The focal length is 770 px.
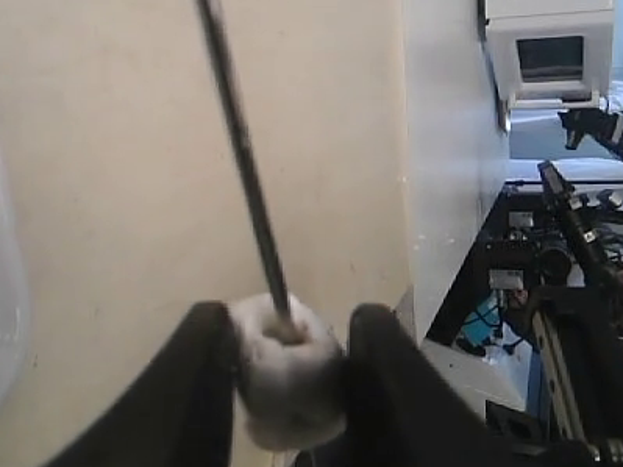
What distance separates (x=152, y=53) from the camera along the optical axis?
353 millimetres

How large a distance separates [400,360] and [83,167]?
0.764 ft

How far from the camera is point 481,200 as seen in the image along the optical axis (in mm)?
1571

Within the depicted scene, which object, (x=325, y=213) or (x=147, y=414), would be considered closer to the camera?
(x=147, y=414)

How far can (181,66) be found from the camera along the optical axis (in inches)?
14.98

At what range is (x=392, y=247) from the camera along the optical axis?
2.711ft

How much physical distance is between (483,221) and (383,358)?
5.031 feet

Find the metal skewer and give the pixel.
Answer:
(224, 78)

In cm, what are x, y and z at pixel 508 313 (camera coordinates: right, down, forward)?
(38.7, 15.4, 156.0)

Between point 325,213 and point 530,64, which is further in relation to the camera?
point 530,64

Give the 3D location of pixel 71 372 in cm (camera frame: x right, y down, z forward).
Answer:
(-9.2, 5.3, 29.9)

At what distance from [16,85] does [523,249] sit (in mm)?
1366

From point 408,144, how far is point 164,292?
23.14 inches

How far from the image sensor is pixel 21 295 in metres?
0.26

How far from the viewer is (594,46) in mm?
1511

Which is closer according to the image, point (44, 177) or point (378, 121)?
point (44, 177)

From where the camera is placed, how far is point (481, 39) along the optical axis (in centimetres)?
159.7

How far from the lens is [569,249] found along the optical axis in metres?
1.51
